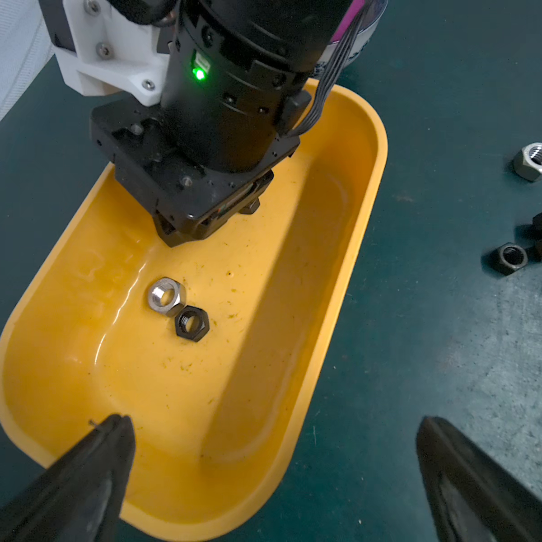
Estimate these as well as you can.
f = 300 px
Is the silver nut located at x=537, y=159 sitting left or right of the fingertips?
=> Right.
How far does the hand have to reach forward to get level with the silver nut located at x=537, y=159? Report lengths in mm.
=> 175 mm.
